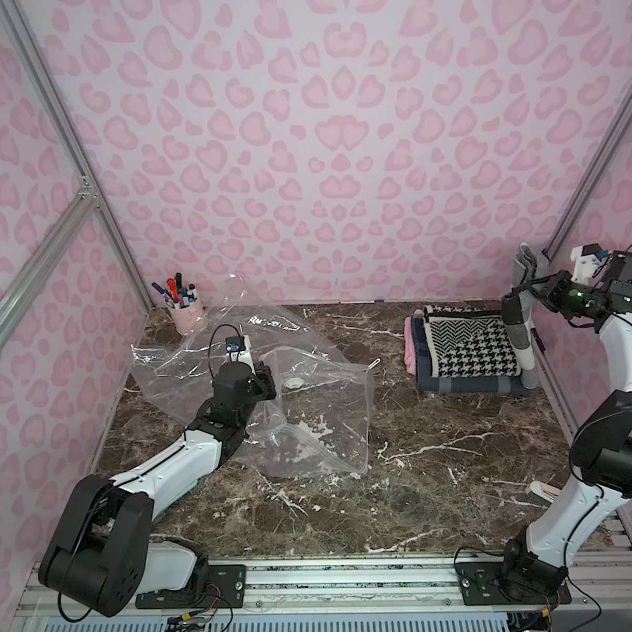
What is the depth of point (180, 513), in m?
0.843
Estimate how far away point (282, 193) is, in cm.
100.5
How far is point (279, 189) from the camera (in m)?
0.993
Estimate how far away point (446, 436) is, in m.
0.954
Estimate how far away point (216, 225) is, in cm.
106.6
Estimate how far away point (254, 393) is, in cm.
76.7
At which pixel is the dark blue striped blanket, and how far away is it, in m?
(424, 367), 1.023 m
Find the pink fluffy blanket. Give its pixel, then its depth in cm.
(409, 354), 107.1 cm
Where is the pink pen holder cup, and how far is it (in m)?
(191, 320), 1.102 m
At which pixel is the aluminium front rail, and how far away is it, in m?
(612, 590), 0.744 m
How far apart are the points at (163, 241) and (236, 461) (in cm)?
63.2
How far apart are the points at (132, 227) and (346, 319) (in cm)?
65.0
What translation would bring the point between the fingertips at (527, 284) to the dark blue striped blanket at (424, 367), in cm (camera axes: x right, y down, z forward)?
-19.2, 19.6, 14.4
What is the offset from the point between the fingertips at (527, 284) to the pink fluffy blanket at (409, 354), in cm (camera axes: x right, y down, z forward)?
-21.9, 16.4, 19.2
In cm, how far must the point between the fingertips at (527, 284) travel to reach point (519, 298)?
7.8
